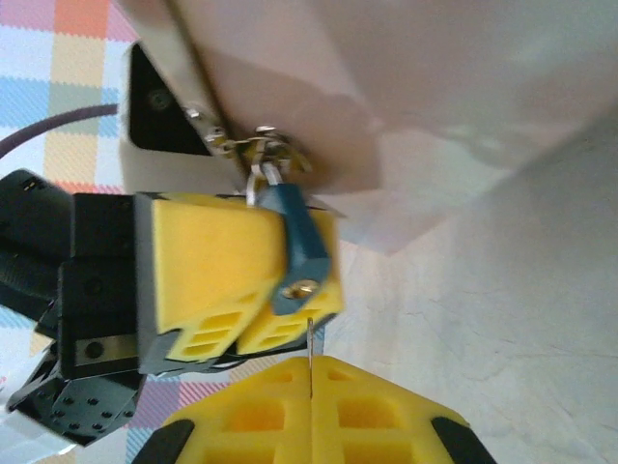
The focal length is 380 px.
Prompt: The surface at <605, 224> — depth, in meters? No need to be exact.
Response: 0.14 m.

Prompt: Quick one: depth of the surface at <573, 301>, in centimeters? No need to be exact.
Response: 16 cm.

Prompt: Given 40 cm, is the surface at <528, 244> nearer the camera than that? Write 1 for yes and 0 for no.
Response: 1

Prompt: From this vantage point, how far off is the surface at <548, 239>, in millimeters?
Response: 171 mm.

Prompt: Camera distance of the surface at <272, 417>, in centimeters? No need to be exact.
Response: 7 cm.

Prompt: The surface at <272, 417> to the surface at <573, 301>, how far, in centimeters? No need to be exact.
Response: 14 cm.

